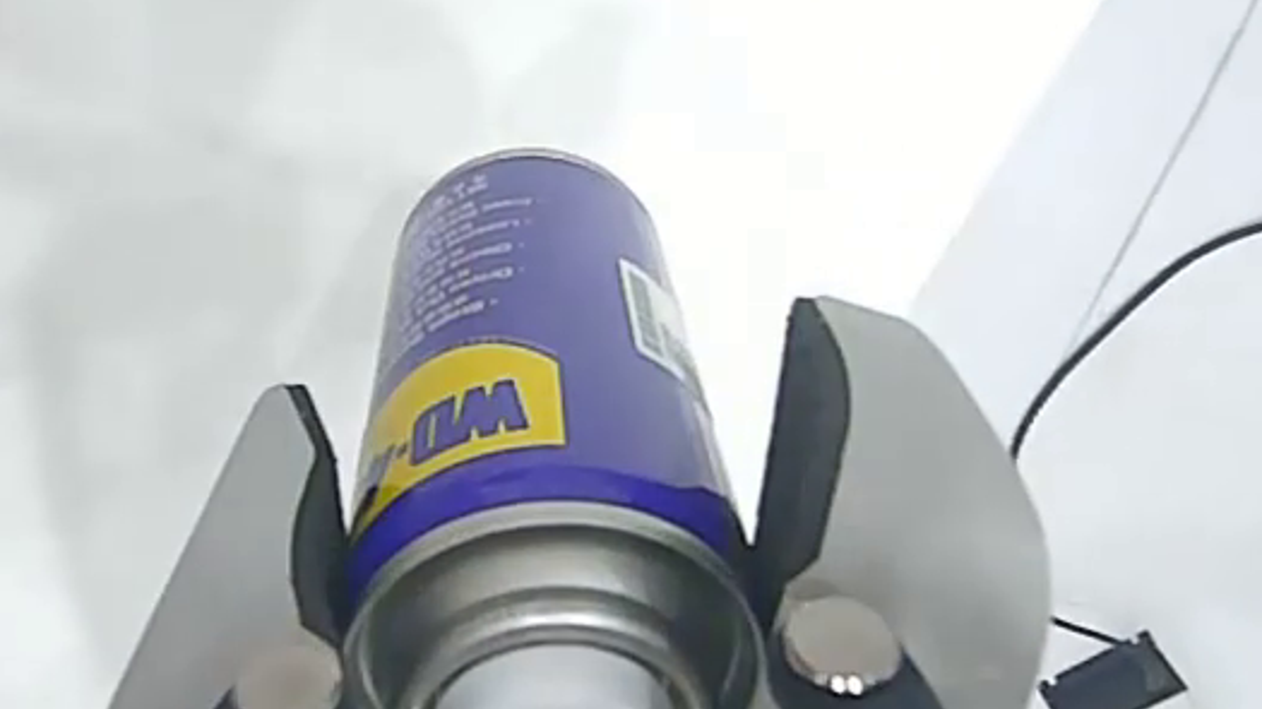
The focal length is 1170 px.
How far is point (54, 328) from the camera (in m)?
0.25
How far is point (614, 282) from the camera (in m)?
0.13
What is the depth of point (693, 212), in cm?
24.8
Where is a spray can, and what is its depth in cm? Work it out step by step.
Position in the image: (551, 657)
Edge pixels: (352, 588), (724, 482)
Apparent span = √((724 - 352)² + (588 - 482)²) = 387 px
Physical span ≈ 3.4 cm
Distance = focal length × physical span / apparent span = 1170 × 3.4 / 387 = 10.3 cm
